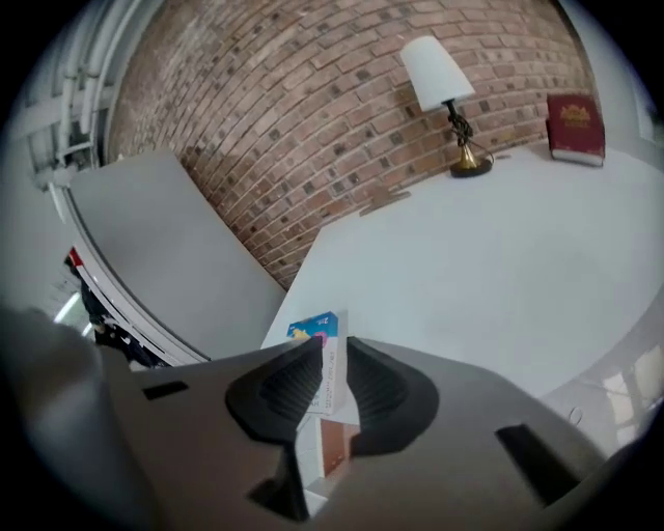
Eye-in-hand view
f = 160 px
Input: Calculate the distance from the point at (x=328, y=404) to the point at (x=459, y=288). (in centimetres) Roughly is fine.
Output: Estimated: 21 centimetres.
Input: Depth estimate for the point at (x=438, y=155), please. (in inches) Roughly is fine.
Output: Its depth is about 17 inches.
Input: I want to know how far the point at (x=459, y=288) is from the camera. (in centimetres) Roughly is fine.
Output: Close to 17 centimetres.
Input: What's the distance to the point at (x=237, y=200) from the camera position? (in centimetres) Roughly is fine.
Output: Approximately 64 centimetres.
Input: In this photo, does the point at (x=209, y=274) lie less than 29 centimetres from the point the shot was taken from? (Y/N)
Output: N
